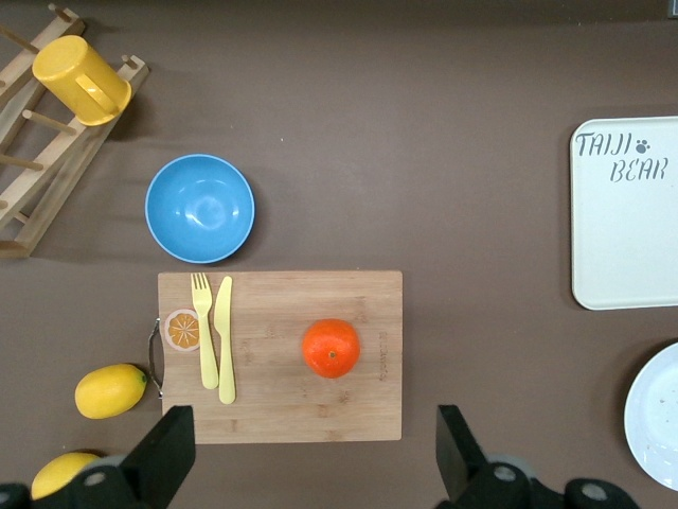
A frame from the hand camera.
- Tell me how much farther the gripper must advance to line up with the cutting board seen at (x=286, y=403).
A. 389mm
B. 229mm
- A
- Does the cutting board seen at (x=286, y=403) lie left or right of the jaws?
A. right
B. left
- B
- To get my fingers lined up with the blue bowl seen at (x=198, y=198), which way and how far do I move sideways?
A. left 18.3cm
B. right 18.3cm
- A
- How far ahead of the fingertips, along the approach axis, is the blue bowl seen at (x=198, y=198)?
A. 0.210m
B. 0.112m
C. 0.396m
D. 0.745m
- C
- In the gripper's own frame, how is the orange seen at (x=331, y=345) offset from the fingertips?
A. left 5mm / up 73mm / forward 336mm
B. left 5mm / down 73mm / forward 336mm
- B
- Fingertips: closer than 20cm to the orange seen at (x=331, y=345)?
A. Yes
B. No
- B
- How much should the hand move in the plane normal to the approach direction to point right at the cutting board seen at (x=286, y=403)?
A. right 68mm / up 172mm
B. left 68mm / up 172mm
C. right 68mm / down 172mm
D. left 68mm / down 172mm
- D
